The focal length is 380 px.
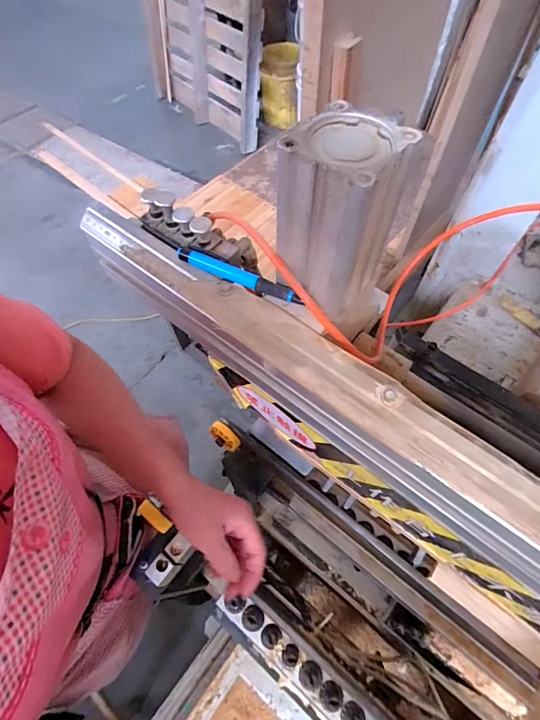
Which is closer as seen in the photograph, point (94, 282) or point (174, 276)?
point (174, 276)

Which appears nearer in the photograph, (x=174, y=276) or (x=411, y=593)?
(x=174, y=276)

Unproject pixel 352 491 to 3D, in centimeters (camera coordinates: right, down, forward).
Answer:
(8.7, 13.8, 39.5)

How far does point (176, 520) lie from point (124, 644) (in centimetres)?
40.0

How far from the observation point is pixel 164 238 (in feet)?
1.132

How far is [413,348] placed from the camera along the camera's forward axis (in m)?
0.514

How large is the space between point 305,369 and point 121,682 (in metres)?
1.290

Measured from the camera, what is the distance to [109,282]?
164.5 cm

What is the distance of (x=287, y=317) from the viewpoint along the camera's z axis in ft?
0.990

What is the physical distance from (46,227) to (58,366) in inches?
66.09

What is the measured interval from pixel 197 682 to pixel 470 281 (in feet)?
3.622

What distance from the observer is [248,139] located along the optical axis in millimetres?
2162

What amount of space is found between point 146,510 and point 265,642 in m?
0.237

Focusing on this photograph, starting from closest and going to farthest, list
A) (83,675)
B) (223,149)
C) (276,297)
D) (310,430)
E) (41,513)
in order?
(41,513)
(276,297)
(310,430)
(83,675)
(223,149)

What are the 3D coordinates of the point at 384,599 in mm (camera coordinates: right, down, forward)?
(231, 483, 759)

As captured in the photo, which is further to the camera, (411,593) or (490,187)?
(490,187)

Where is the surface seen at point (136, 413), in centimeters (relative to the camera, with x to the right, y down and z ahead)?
(-14.5, 5.8, 40.9)

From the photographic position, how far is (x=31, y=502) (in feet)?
0.755

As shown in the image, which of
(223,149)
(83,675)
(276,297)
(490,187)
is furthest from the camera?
(223,149)

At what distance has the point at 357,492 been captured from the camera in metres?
0.387

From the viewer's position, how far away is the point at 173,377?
161.2 centimetres

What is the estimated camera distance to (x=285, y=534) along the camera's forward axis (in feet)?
2.808

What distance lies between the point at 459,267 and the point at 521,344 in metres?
0.200
